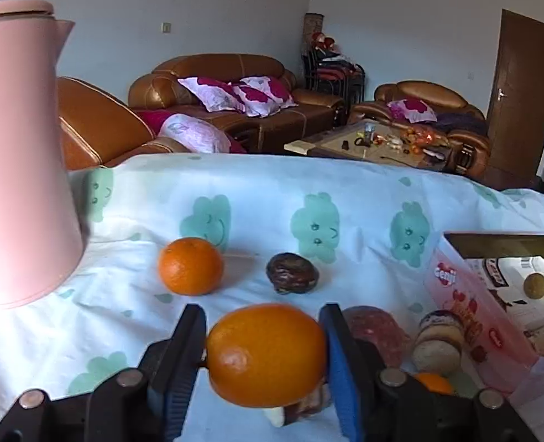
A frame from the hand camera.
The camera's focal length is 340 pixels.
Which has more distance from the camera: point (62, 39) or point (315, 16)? point (315, 16)
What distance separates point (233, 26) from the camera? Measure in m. 3.03
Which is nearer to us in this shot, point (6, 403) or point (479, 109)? point (6, 403)
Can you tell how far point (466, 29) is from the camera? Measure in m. 3.22
